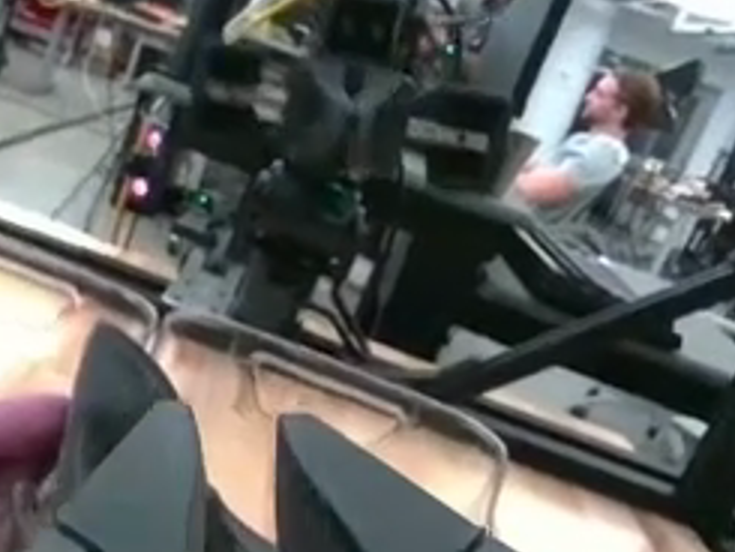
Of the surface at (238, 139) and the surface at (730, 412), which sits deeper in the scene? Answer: the surface at (730, 412)
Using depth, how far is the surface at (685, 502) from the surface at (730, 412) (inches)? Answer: around 2.7 inches
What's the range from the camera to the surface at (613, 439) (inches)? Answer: around 27.3 inches
